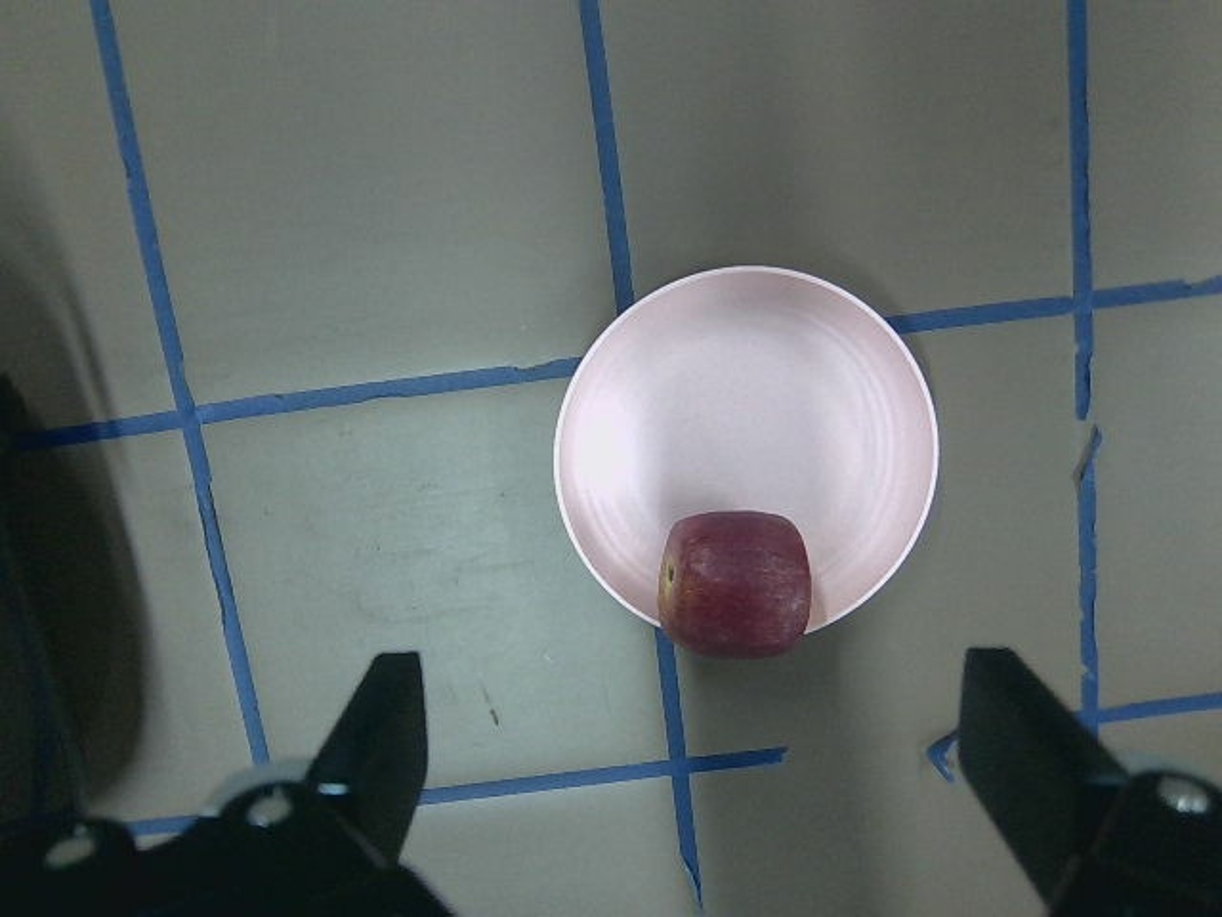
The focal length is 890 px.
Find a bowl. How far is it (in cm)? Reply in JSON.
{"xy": [749, 386], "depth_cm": 47.0}
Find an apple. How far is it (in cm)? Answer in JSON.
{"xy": [736, 568], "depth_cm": 41.5}
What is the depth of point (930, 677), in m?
0.507
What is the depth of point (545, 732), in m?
0.510
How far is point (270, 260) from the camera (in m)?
0.456
